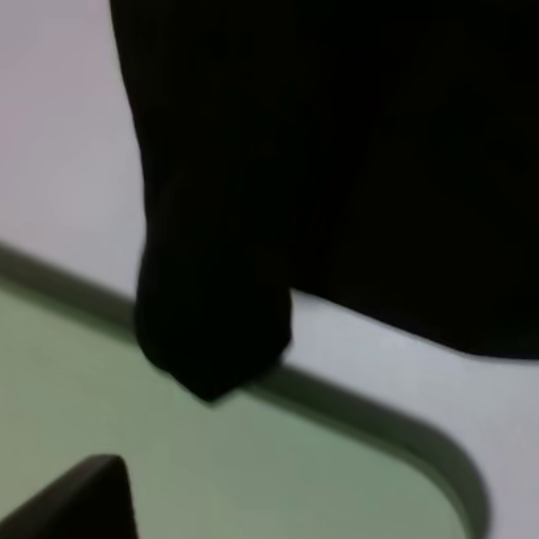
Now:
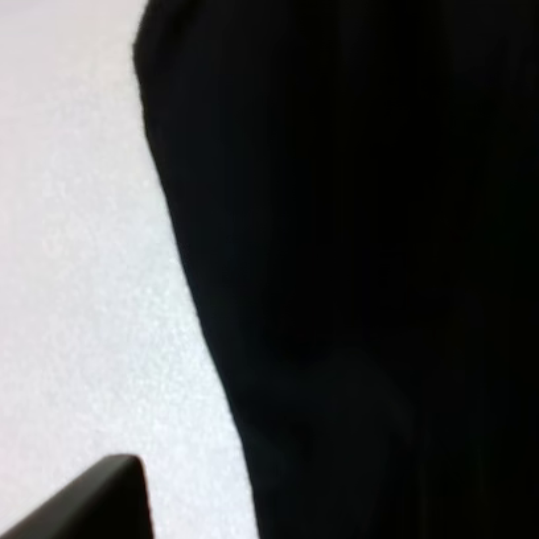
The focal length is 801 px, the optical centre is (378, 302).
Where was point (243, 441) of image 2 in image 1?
[137, 142]
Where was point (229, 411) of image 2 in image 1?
[129, 119]
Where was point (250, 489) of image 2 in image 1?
[139, 180]
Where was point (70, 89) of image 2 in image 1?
out of view
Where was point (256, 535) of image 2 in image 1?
[141, 216]
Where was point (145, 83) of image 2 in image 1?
out of view
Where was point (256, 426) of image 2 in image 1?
[146, 129]
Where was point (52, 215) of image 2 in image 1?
out of view
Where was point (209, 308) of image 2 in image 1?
[122, 41]
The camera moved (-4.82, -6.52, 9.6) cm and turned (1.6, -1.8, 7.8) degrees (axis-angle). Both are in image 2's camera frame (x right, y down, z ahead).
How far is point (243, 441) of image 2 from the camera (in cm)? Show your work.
Same point in image 1: (137, 142)
Lens distortion: small
Without the rotation = (137, 142) rotated by (-1.6, 1.8, -7.8) degrees = (148, 198)
Shift in y = 198 - 441 = -243 px
Pixels from centre = 198 - 302 = -104 px
Depth = (focal length × move down - pixels from centre × move ahead) / shift = (801 × (-6.52) - (-104) × 9.6) / (-243) = (-5222.52 - (-998.4)) / (-243) = -4224.12 / (-243) = 17.4 cm
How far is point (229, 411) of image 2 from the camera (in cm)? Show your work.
Same point in image 1: (129, 119)
Lens distortion: small
Without the rotation = (129, 119) rotated by (-1.6, 1.8, -7.8) degrees = (137, 177)
Shift in y = 177 - 411 = -234 px
Pixels from centre = 177 - 302 = -125 px
Depth = (focal length × move down - pixels from centre × move ahead) / shift = (801 × (-6.52) - (-125) × 9.6) / (-234) = (-5222.52 - (-1200)) / (-234) = -4022.52 / (-234) = 17.2 cm
